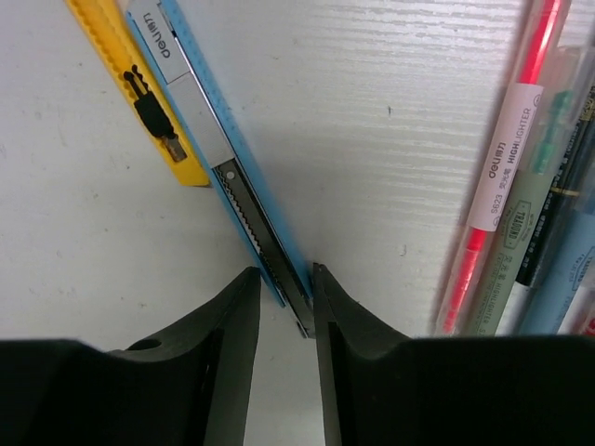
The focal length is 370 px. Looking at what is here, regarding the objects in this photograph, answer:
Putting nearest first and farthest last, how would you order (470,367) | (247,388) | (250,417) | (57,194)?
(470,367) → (247,388) → (57,194) → (250,417)

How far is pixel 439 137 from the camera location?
128mm

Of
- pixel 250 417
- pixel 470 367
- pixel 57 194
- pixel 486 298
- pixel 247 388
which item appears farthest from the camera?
pixel 250 417

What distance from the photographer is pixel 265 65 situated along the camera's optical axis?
0.130m

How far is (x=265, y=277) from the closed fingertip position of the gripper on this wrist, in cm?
0.9

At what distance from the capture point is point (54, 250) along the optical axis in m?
0.168

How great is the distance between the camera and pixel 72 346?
0.034 metres

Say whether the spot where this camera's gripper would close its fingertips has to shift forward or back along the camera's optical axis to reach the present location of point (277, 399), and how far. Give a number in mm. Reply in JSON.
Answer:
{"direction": "forward", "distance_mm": 26}

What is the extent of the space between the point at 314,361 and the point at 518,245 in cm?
9.6

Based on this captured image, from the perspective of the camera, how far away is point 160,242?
0.158 metres

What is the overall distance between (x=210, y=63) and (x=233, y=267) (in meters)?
0.080

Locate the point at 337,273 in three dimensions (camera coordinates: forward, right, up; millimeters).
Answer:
(150, 16, -20)

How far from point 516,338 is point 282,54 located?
0.120m

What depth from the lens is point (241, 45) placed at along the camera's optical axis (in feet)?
0.422

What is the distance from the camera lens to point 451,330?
146 millimetres

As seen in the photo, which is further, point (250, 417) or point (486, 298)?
point (250, 417)

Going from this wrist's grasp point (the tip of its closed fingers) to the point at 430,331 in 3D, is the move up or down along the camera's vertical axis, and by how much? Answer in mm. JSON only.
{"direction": "down", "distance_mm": 25}

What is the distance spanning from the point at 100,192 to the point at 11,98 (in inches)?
2.00

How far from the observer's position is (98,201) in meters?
0.157

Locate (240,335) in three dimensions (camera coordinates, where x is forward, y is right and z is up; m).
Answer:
(0.099, -0.016, -0.030)

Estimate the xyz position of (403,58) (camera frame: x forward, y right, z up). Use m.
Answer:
(0.122, 0.035, 0.056)

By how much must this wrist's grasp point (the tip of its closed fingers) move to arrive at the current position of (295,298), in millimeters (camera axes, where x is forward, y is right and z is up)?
(2, 4, -11)

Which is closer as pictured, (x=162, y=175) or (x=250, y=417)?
(x=162, y=175)

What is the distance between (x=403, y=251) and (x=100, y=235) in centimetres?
13.0

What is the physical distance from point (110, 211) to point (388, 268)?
0.119 m

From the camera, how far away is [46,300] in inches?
7.00

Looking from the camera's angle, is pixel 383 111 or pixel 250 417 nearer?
pixel 383 111
